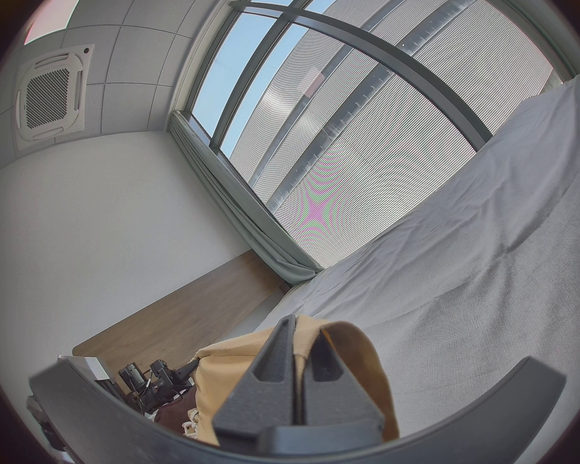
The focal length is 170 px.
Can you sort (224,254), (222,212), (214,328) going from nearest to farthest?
(214,328) → (224,254) → (222,212)

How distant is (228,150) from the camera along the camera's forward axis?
1.52 metres

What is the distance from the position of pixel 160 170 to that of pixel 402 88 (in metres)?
2.05

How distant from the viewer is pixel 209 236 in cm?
129.0

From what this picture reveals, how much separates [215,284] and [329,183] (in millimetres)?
1015

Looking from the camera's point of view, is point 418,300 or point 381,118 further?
point 381,118

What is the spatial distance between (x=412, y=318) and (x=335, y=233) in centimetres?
91.1

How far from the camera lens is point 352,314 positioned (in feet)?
1.22

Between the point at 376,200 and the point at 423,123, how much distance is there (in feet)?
1.74

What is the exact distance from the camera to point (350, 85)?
790 mm

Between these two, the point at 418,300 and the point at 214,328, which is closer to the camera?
the point at 418,300

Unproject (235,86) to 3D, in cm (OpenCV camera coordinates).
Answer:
(-50.7, -130.5, 117.6)

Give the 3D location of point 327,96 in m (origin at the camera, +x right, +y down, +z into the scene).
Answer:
(0.240, -0.875, 0.883)

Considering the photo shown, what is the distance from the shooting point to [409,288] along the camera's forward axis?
287 mm

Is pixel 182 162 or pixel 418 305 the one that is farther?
pixel 182 162

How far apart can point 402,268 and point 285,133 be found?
1155 millimetres

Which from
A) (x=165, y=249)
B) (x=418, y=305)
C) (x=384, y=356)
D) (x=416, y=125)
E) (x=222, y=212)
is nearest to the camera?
(x=384, y=356)

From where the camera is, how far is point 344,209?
40.70 inches

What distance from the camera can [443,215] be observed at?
1.279 feet

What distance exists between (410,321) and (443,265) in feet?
0.44

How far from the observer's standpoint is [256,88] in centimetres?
115.3

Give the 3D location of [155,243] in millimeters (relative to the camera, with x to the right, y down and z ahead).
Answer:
(-950, 83, 997)

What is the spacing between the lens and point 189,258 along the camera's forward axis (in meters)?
1.09
